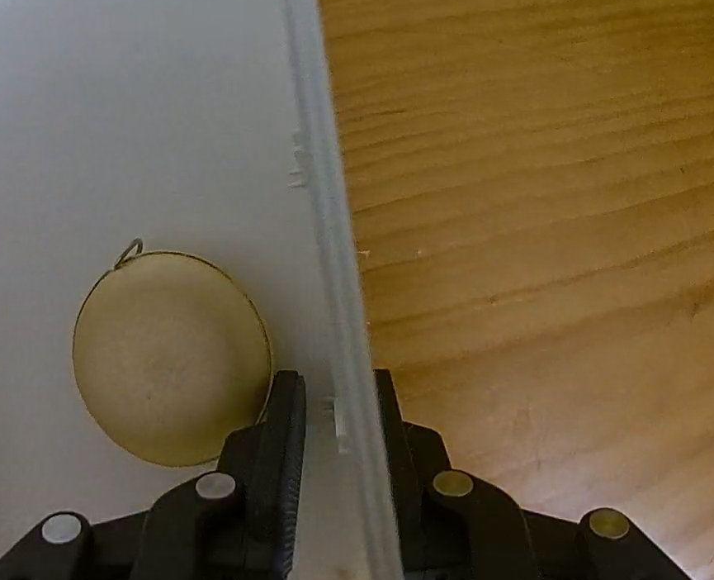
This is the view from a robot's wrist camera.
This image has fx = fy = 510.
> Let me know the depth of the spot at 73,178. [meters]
0.155 metres
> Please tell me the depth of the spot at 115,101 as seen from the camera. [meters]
0.158 metres
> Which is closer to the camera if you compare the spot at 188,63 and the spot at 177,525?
The spot at 177,525
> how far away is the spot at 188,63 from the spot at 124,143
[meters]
0.036 metres
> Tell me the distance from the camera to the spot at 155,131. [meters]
0.157 metres
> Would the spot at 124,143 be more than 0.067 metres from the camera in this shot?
Yes
